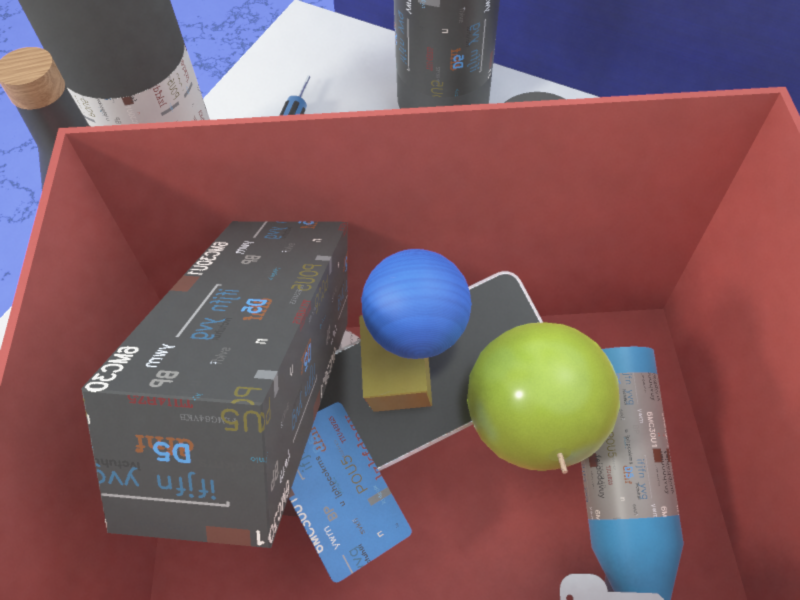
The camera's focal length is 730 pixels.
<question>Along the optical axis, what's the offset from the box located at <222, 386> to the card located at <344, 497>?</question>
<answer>12.8 cm.</answer>
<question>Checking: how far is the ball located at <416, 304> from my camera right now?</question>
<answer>35.2 cm.</answer>
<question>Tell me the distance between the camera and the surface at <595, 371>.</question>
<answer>36.3 cm.</answer>
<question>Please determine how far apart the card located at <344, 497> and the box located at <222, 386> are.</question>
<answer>15.4 cm.</answer>
